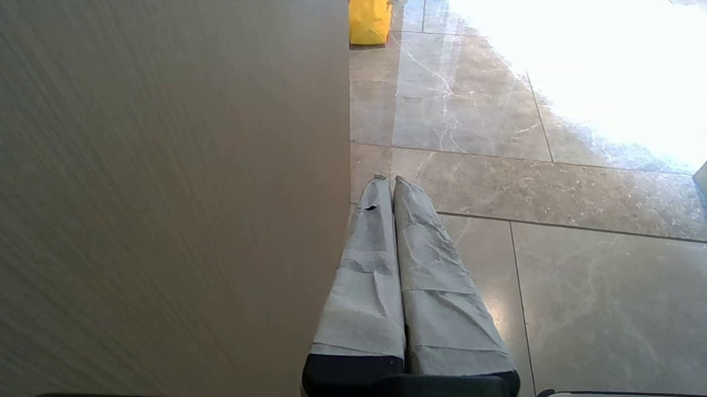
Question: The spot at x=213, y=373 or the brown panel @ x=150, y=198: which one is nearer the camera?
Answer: The brown panel @ x=150, y=198

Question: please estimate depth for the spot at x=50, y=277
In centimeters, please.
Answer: ~12.6 centimeters

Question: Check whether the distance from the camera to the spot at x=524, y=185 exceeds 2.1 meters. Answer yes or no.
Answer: No

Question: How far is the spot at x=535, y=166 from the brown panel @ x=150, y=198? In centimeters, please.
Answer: ~115.1 centimeters

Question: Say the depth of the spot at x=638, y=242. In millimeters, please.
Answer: ~945 millimeters

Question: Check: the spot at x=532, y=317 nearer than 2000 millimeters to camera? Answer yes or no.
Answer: Yes

